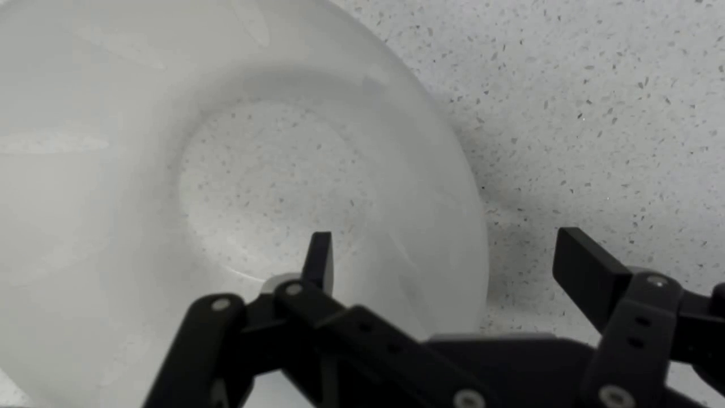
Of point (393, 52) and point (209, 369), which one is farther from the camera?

point (393, 52)

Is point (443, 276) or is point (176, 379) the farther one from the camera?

Point (443, 276) is the farther one.

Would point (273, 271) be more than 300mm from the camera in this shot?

No.

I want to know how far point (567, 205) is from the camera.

It's 222mm away.

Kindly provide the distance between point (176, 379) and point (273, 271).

approx 166mm

